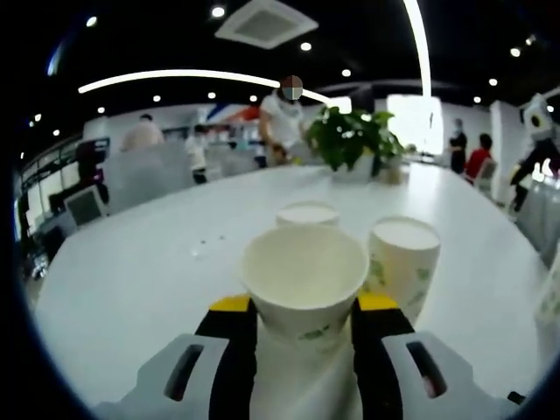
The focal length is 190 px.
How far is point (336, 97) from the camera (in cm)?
507.5
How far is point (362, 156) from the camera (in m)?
0.621
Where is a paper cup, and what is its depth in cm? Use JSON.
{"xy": [304, 212], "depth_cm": 15.5}
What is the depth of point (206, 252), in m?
0.261
